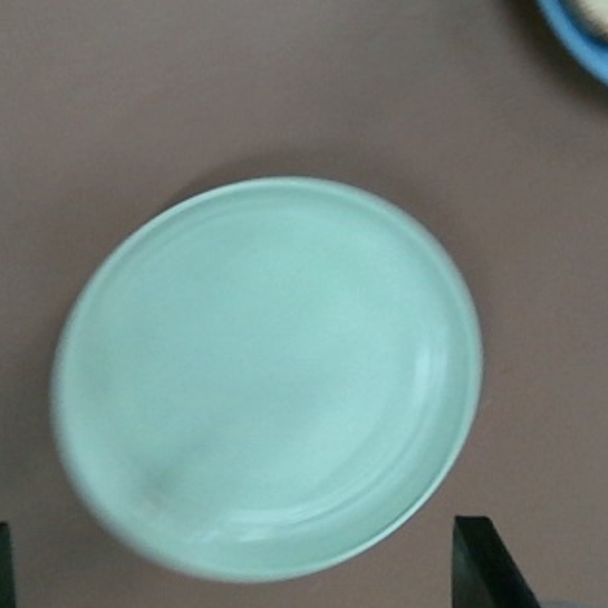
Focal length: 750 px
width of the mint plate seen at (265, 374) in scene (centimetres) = 20.6
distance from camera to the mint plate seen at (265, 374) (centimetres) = 36.7
